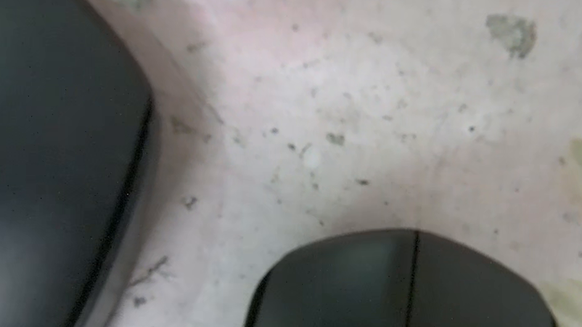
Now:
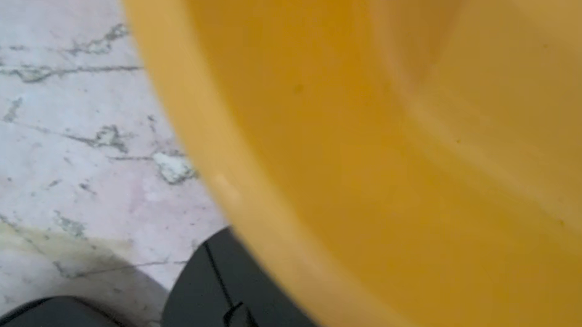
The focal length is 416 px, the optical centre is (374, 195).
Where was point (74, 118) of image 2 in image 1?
out of view
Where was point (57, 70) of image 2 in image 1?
out of view
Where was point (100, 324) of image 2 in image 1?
out of view
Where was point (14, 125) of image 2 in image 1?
out of view
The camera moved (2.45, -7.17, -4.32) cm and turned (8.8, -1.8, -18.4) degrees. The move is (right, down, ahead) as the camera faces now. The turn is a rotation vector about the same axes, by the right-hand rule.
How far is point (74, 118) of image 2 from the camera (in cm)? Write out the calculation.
In image 1: out of view, so can't triangulate
Depth by eye ≈ 10.7 cm
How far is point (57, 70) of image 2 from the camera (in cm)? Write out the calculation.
In image 1: out of view, so can't triangulate
Depth by eye ≈ 10.5 cm
